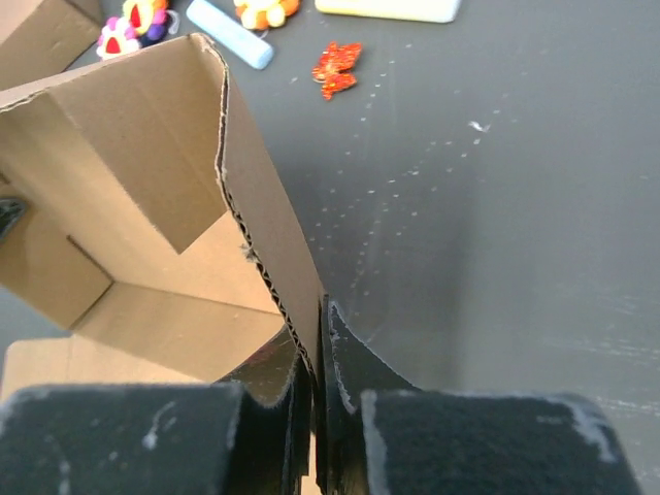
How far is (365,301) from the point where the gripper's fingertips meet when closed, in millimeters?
129

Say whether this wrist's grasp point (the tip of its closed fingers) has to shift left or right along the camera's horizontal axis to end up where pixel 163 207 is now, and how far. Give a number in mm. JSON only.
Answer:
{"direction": "left", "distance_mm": 68}

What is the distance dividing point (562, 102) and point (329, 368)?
24.2 cm

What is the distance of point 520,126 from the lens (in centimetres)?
25.2

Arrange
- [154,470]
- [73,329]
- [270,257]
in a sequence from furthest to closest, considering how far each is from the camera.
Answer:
[73,329] → [270,257] → [154,470]

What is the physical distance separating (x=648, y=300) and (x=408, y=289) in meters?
0.127

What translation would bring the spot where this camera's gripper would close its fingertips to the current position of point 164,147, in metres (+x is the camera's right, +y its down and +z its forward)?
(-0.063, -0.062, 0.014)

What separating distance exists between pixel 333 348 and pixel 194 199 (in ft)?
0.374

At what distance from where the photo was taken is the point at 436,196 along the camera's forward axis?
267 mm

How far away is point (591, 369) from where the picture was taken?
212mm

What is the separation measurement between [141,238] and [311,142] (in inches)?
5.74

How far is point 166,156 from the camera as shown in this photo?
165mm

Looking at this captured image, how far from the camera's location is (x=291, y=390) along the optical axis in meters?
0.073

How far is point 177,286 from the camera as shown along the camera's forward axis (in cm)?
32.1

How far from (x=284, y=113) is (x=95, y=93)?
21.0cm

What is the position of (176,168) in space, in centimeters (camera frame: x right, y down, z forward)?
(-6.4, -3.5, 17.0)

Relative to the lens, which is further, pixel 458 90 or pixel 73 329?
pixel 73 329

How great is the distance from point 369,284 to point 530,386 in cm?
11.3

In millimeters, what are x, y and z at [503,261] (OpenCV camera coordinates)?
(104, 6, 241)

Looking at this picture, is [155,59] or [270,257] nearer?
[270,257]

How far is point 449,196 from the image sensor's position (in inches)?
10.36

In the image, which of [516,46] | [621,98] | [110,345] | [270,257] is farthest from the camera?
[110,345]

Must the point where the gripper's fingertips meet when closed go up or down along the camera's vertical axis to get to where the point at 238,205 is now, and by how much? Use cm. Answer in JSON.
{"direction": "up", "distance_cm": 3.0}

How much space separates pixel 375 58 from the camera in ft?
1.011

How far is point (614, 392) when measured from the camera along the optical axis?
206 millimetres

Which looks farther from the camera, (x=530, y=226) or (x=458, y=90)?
(x=458, y=90)

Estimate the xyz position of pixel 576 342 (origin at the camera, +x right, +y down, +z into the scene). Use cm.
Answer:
(13.4, 5.0, 21.7)
